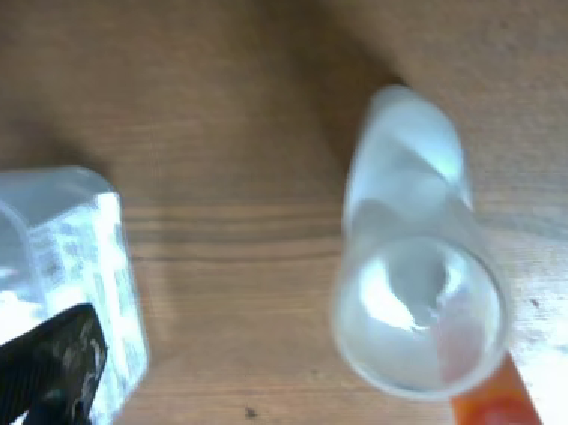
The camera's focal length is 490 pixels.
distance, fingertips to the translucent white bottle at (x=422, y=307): 0.7 inches
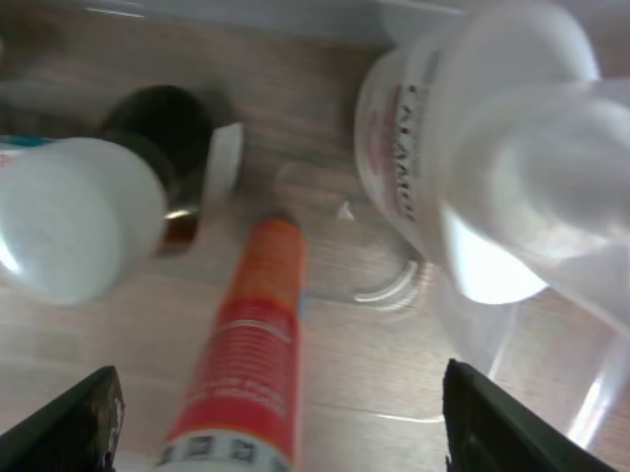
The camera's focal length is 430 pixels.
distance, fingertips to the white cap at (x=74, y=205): 2.2 inches
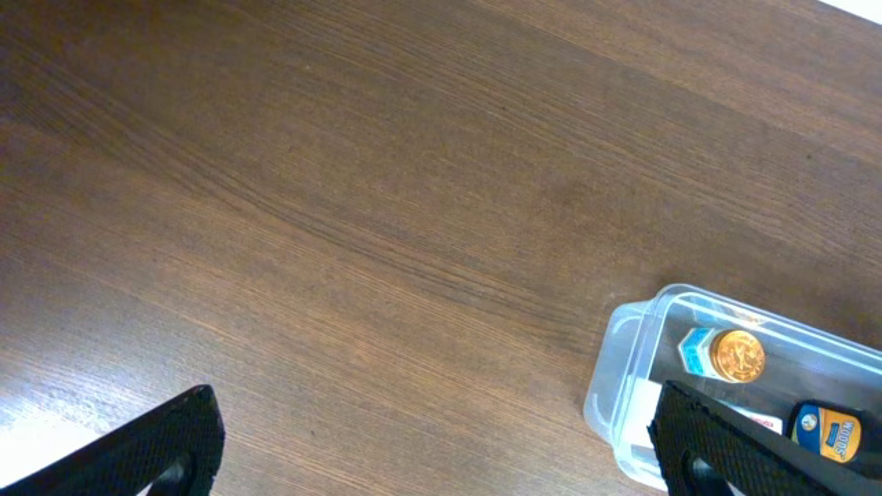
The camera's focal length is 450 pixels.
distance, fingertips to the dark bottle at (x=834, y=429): 17.0 inches
